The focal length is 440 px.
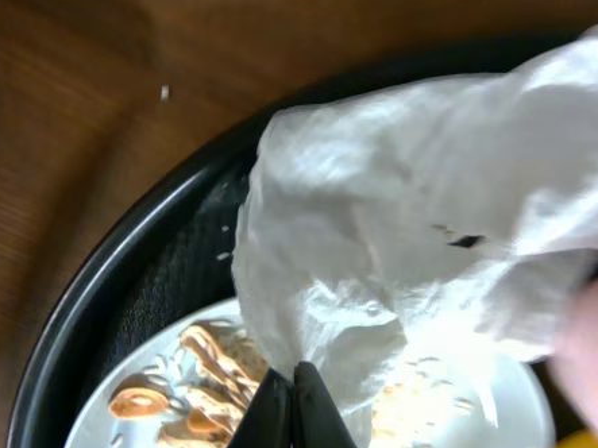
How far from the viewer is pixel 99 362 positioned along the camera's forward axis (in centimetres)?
15.5

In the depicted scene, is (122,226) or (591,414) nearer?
(122,226)

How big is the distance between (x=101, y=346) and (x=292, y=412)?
0.107m

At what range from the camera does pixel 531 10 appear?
5.71 inches

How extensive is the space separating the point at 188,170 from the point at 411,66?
69 mm

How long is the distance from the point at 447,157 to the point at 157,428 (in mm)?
141

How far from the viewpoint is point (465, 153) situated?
12.1 centimetres

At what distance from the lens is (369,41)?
142mm

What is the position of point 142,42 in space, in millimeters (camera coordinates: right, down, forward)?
(-48, -56, 135)

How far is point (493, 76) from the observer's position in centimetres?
11.9

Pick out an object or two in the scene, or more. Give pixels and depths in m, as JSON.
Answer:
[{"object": "round black tray", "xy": [127, 304], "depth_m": 0.152}, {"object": "plate", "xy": [492, 400], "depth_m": 0.168}]

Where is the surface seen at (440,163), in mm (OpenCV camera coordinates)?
(39, -17, 121)

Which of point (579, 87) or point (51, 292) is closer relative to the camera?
point (579, 87)

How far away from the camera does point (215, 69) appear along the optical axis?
13.9 cm

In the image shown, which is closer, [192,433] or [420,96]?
[420,96]

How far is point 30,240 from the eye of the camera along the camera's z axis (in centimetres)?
14.8

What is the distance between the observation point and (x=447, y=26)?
0.144 meters

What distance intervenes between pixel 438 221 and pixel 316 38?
0.229 feet
